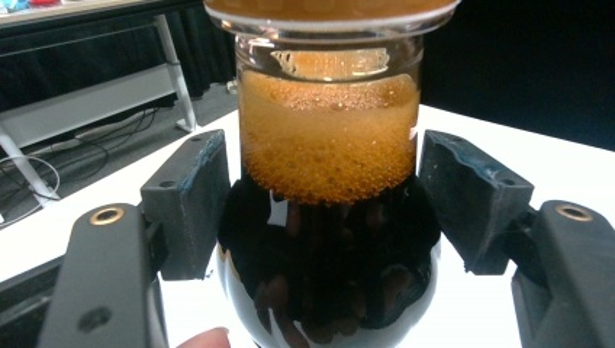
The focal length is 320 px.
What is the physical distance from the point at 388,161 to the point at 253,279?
0.050 metres

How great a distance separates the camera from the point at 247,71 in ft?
0.253

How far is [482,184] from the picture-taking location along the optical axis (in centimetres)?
8.4

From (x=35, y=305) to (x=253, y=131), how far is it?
0.060 meters

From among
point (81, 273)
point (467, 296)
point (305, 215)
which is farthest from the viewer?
point (467, 296)

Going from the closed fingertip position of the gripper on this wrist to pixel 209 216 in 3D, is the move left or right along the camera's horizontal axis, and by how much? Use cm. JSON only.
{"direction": "left", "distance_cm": 3.4}

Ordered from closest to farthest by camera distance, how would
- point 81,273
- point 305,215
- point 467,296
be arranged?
point 81,273
point 305,215
point 467,296

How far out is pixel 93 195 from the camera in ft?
1.315

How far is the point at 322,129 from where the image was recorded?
0.249ft

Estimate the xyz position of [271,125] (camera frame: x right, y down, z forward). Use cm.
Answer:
(-0.9, -1.2, 7.8)

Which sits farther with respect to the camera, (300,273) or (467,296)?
(467,296)

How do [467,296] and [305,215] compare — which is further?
[467,296]

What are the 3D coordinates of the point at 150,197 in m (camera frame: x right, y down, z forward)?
(-0.039, 0.006, 0.077)

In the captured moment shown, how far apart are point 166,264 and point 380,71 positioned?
0.243 feet

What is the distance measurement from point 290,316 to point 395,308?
2.9 centimetres

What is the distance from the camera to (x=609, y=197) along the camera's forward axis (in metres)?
0.347

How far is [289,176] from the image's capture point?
3.17 inches

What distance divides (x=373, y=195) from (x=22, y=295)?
0.266 feet

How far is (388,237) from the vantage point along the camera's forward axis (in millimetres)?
87

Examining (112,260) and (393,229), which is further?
(393,229)

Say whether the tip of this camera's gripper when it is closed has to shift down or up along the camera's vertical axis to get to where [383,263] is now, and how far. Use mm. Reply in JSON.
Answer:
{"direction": "down", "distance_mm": 29}

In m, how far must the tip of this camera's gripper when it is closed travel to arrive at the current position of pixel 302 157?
0.030

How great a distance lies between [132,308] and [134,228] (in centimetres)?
2.2

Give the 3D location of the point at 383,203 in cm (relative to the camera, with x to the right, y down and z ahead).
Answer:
(2.1, 0.8, 8.5)

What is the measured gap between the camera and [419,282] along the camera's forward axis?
0.299ft

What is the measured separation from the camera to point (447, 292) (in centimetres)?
29.5

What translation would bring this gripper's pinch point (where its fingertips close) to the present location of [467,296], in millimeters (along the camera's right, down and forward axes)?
(143, 118, 182)
